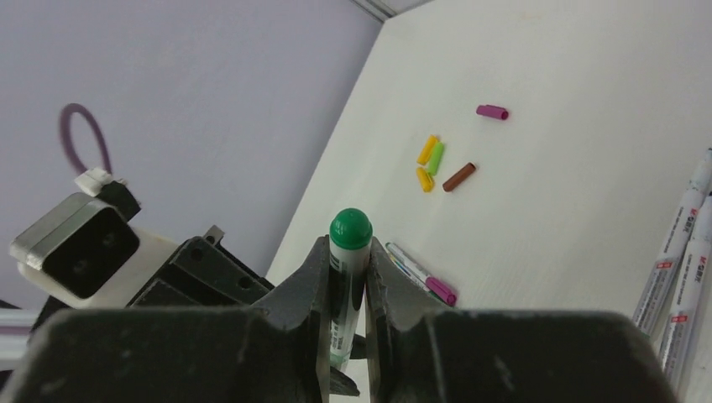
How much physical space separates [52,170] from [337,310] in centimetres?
81.1

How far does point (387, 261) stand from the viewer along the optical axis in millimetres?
112

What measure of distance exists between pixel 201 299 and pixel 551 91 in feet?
1.144

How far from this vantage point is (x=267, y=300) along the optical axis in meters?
0.083

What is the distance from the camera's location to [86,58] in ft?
2.159

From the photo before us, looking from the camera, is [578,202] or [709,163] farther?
[578,202]

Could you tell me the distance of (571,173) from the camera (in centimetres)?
29.8

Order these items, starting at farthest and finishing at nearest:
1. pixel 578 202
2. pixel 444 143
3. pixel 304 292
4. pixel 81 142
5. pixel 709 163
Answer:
pixel 81 142 → pixel 444 143 → pixel 578 202 → pixel 709 163 → pixel 304 292

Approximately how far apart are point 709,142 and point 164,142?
80.9 centimetres

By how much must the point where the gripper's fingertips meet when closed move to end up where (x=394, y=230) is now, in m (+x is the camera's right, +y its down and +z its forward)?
(0.054, 0.019, 0.329)

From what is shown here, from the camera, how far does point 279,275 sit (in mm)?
772

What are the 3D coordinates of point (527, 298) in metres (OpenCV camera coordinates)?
(0.140, 0.077, 0.291)

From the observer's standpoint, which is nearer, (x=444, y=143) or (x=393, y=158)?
(x=444, y=143)

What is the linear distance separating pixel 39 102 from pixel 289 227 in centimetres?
51.7

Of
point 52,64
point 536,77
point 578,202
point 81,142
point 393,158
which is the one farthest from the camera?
point 81,142

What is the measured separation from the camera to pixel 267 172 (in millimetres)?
842

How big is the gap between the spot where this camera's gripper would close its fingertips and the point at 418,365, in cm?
10.4

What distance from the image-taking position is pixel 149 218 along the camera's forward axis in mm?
774

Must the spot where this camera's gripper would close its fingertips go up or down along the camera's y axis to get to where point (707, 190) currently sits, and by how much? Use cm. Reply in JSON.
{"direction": "up", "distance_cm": 2.5}

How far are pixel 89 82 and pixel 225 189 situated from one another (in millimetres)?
317

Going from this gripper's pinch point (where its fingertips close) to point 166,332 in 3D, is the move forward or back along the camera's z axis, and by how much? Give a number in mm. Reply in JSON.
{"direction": "back", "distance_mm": 116}

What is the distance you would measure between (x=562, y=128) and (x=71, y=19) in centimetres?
79.5

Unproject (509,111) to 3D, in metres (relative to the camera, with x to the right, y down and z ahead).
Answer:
(0.164, -0.097, 0.382)

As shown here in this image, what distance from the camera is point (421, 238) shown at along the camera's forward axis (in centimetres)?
42.7

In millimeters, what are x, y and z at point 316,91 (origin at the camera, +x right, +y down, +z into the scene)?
(-85, -255, 832)

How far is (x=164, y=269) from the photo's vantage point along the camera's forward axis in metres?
0.194
